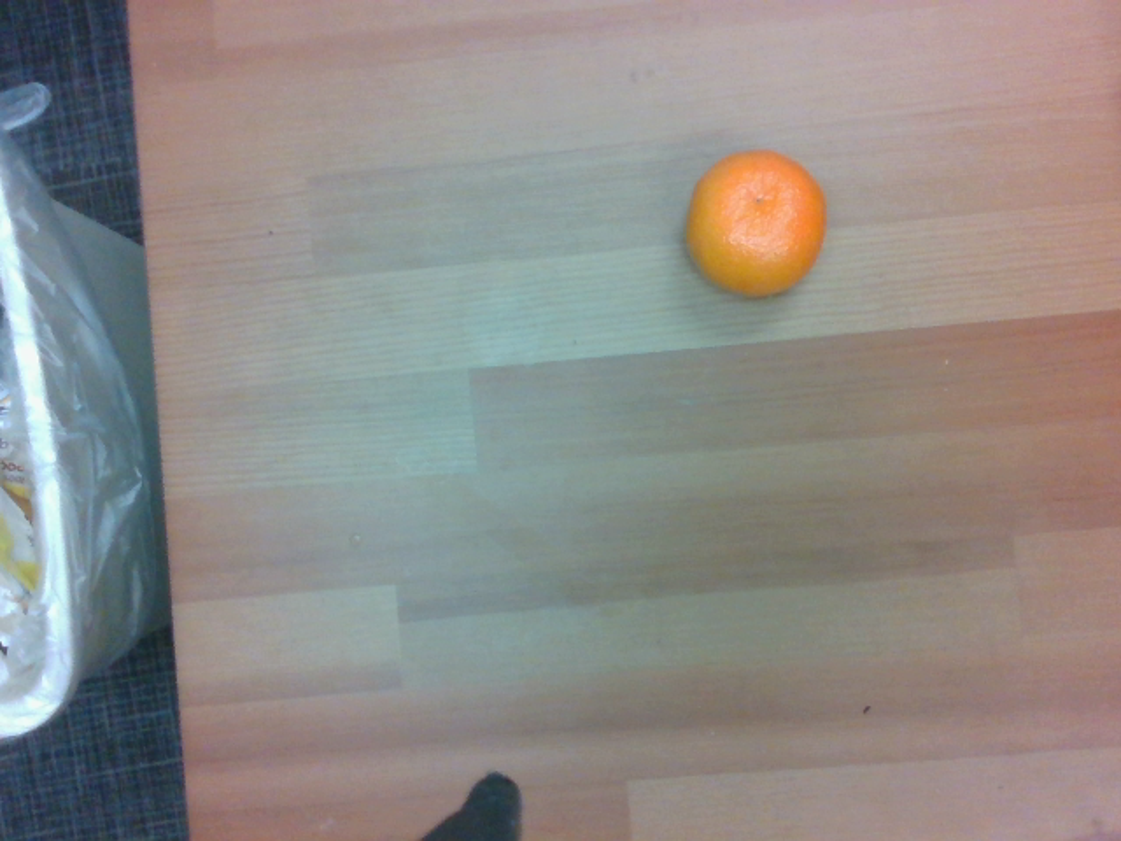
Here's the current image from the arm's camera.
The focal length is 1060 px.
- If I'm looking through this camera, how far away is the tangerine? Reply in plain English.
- About 39.6 centimetres from the camera.
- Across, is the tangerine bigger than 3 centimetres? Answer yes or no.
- Yes
